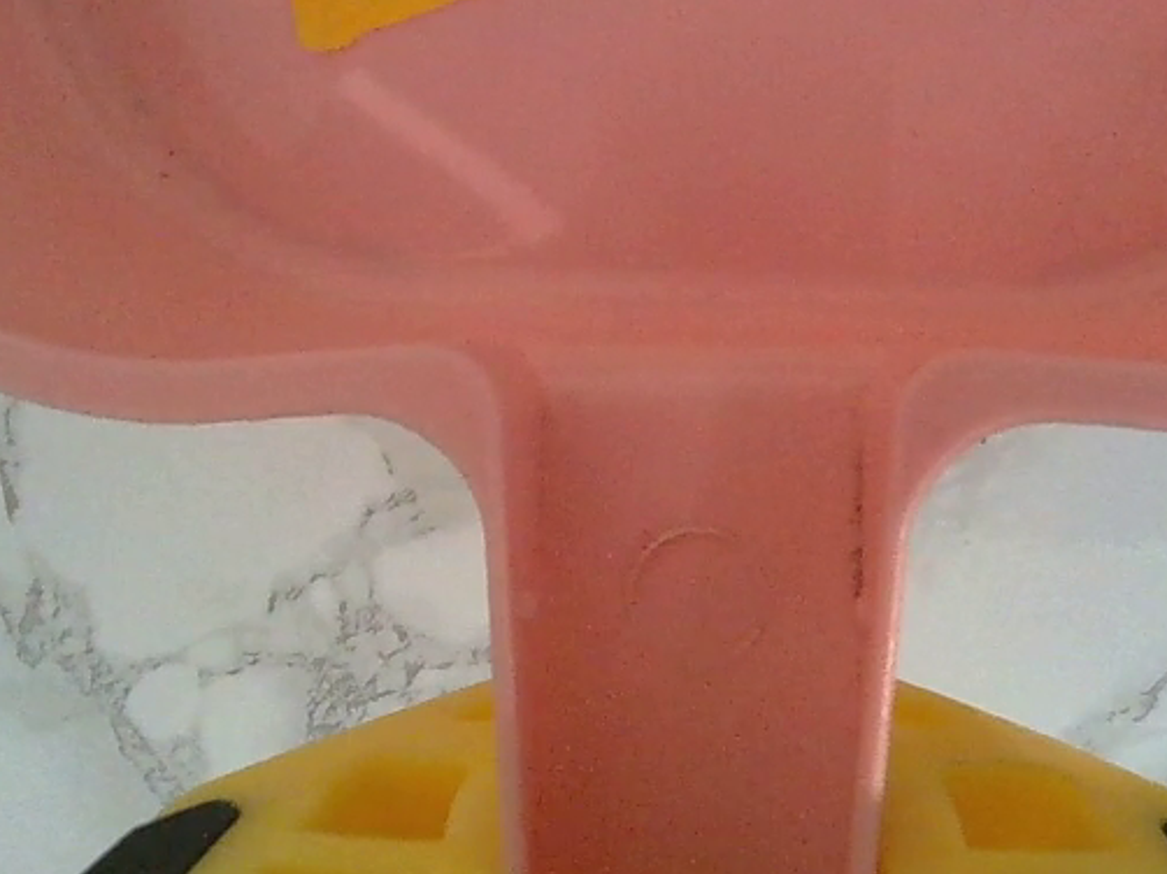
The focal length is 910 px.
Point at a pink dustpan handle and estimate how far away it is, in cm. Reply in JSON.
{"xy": [698, 547], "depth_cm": 5.7}
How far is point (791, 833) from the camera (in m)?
0.060
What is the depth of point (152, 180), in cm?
8.6
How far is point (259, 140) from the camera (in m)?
0.090
